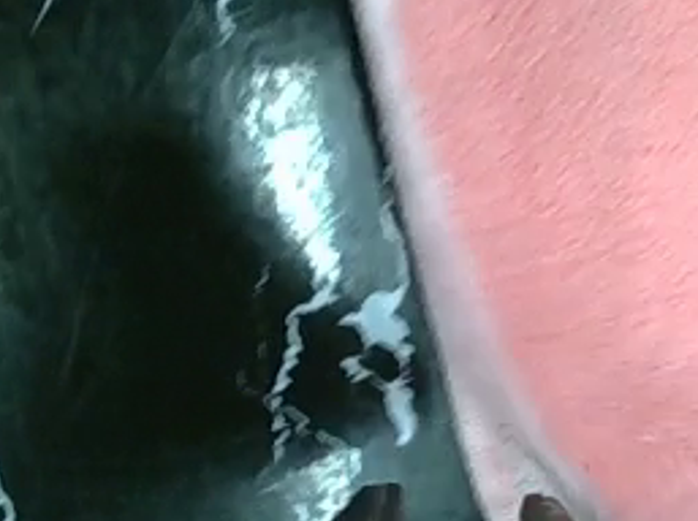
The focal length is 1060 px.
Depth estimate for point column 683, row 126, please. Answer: Approximately 17.2 cm.
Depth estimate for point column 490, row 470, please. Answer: Approximately 18.1 cm.
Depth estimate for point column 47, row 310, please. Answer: Approximately 15.9 cm.
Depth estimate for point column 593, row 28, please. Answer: Approximately 16.7 cm.
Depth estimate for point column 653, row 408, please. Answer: Approximately 18.0 cm.
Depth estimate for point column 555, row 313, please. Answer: Approximately 17.3 cm.
